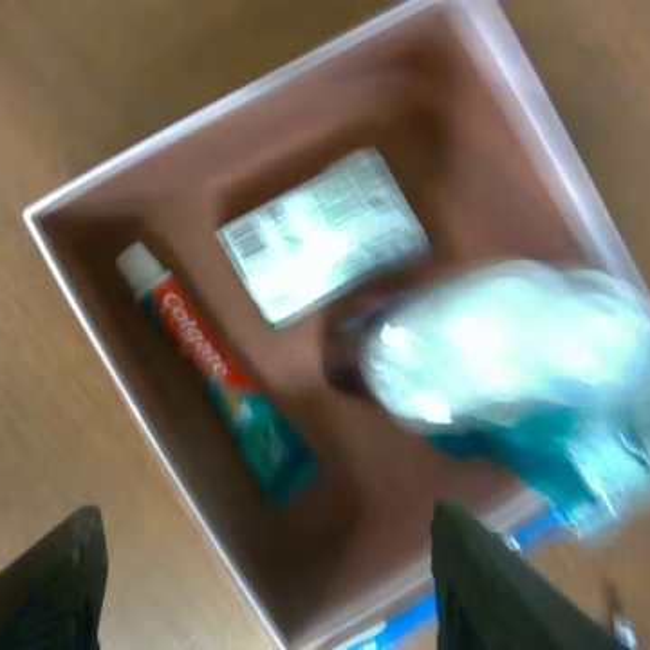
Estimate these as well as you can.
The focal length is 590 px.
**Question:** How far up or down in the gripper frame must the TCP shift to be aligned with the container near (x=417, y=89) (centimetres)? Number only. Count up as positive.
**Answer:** 5.6

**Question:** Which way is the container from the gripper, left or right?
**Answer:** right

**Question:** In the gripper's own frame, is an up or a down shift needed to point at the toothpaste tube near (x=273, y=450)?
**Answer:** down

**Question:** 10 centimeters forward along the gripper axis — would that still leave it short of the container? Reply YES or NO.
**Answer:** YES.

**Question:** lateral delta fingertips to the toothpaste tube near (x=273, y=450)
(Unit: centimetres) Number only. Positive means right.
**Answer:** 0.8

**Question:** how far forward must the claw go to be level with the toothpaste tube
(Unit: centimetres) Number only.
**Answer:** 16.6

